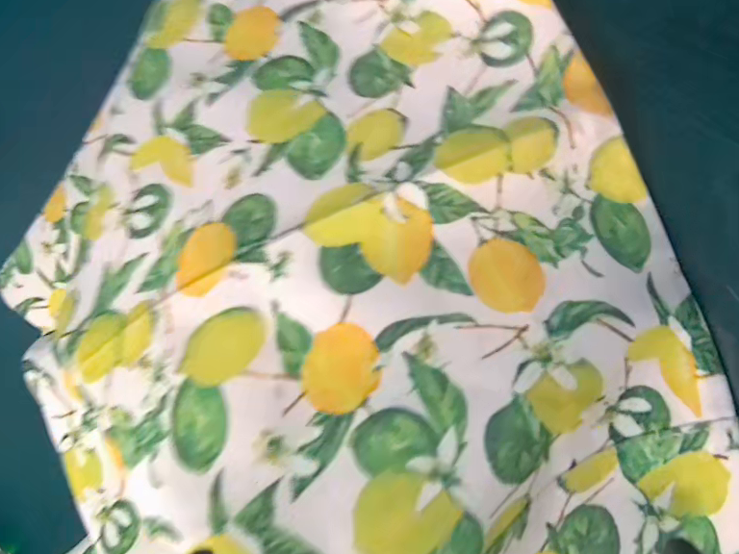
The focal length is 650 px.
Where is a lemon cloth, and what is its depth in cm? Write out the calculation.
Location: (372, 366)
Edges: (84, 519), (675, 259)
Span in pixels = √((675 − 84)² + (519 − 259)²) = 646 px
Physical span ≈ 18.8 cm
Distance from the camera = focal length × physical span / span in pixels = 650 × 18.8 / 646 = 18.9 cm
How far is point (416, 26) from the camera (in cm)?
22.4
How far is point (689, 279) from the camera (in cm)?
19.7
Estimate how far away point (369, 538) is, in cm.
16.0
